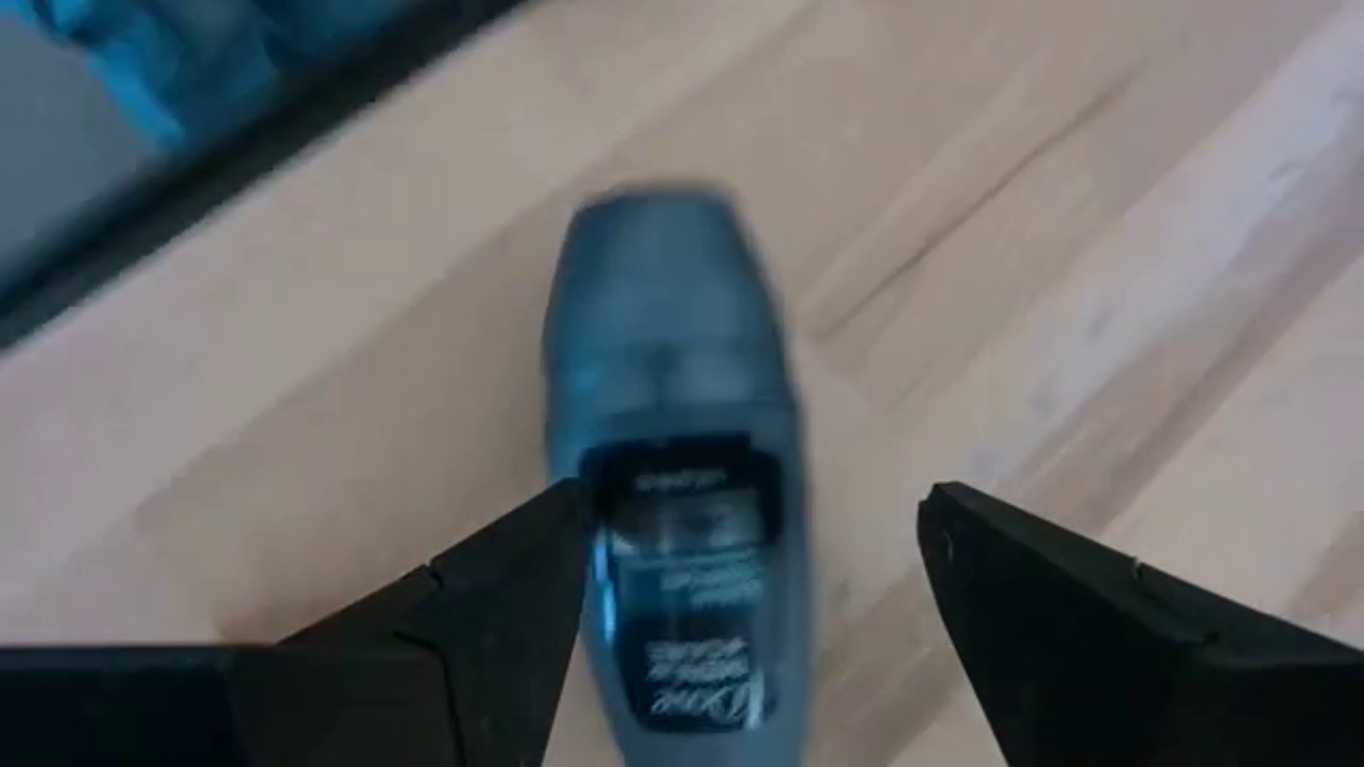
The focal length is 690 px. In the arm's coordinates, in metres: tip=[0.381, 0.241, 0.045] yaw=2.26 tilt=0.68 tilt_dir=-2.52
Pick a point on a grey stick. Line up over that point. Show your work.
Grey stick: at (678, 427)
Going straight down, the gripper lands at: (752, 510)
Error right in the picture ≈ -0.012 m
Error up in the picture ≈ 0.012 m
Picture right, in the arm's axes = (cos(yaw), sin(yaw)) = (cos(2.26), sin(2.26)) = (-0.636, 0.772)
Picture up, in the arm's axes = (-sin(yaw), cos(yaw)) = (-0.772, -0.636)
Move = error right * picture right + error up * picture up = -0.012 * (-0.636, 0.772) + 0.012 * (-0.772, -0.636) = (-0.002, -0.017) m
Goal = tip + move = (0.381, 0.241) + (-0.002, -0.017) = (0.379, 0.224) m
Distance to move = sqrt((-0.002)^2 + (-0.017)^2) = 0.017 m
Lined up before moving (within 0.02 m)? 0.017 < 0.02, so yes
